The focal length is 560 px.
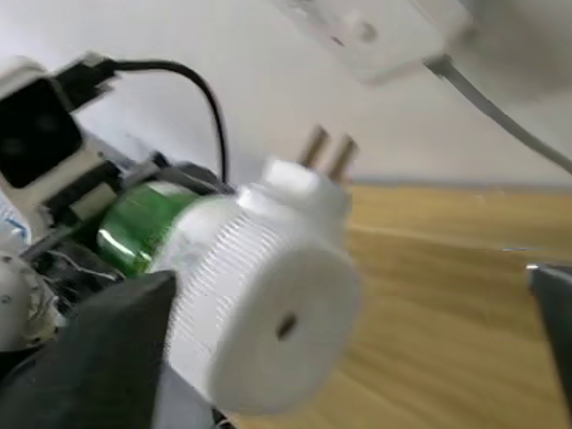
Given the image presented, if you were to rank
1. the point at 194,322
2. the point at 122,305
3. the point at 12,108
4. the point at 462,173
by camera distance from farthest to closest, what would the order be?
the point at 462,173, the point at 12,108, the point at 194,322, the point at 122,305

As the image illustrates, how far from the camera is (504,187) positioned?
1.432 ft

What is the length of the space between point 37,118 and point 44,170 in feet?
0.079

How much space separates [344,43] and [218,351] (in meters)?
0.220

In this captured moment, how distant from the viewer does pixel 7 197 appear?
25.9 cm

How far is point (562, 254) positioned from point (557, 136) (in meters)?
0.079

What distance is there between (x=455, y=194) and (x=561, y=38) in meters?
0.205

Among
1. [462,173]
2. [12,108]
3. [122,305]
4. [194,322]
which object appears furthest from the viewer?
[462,173]

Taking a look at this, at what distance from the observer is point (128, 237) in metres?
0.211

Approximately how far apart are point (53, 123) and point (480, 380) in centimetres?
29.8

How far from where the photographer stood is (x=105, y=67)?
0.271m

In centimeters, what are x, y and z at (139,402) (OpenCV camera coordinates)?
(-2.2, 2.8, 8.3)

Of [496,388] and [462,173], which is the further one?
[462,173]

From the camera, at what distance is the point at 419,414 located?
38.1 centimetres

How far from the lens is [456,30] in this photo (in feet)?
0.840

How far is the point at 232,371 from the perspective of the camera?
0.146 meters

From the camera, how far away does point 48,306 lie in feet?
1.173

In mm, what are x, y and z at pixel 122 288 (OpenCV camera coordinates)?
(-28, 13, 96)

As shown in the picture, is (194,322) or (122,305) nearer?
(122,305)

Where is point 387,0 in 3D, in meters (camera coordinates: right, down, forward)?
(0.049, -0.103, 0.265)

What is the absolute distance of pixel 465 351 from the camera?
0.379 meters

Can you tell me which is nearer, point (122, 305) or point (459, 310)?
point (122, 305)

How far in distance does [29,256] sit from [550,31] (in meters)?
0.280
